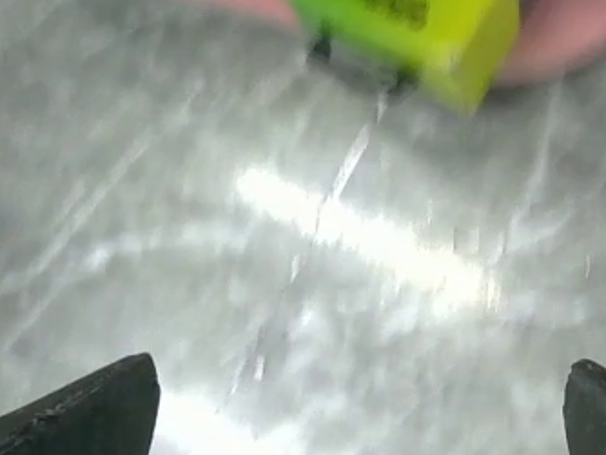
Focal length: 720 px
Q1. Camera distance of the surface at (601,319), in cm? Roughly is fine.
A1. Approximately 32 cm

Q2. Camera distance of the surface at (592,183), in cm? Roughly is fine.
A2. Approximately 34 cm

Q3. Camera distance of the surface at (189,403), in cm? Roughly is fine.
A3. Approximately 39 cm

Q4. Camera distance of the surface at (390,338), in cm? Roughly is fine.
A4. Approximately 36 cm

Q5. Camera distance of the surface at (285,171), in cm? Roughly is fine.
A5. Approximately 40 cm

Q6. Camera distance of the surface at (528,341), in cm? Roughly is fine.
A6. Approximately 33 cm

